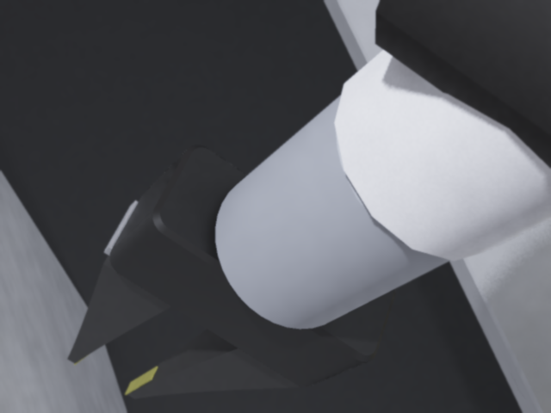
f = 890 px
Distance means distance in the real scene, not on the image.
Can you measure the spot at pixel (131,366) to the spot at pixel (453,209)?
~1252 millimetres
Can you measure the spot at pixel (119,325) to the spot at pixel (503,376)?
~1162 millimetres
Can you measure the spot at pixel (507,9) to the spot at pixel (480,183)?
~47 millimetres
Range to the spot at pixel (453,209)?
~198 millimetres
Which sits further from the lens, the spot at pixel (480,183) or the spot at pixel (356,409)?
The spot at pixel (356,409)
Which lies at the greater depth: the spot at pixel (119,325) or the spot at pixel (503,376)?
The spot at pixel (503,376)
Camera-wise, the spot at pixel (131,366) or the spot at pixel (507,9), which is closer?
The spot at pixel (507,9)
